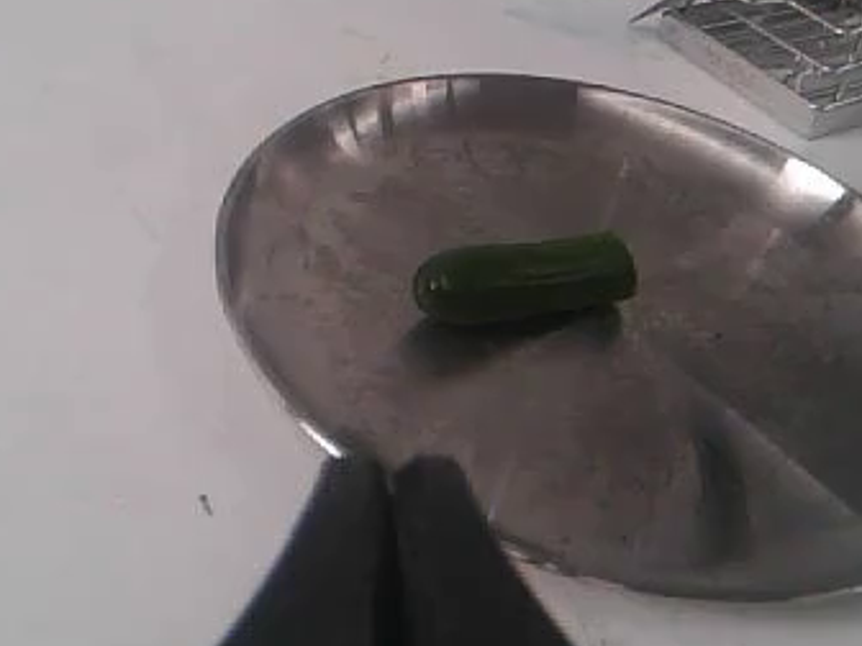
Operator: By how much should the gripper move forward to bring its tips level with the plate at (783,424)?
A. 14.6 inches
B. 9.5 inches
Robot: B
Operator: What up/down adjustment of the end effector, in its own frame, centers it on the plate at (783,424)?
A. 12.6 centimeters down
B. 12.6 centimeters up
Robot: A
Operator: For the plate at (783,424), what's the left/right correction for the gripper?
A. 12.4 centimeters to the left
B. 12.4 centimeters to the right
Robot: B
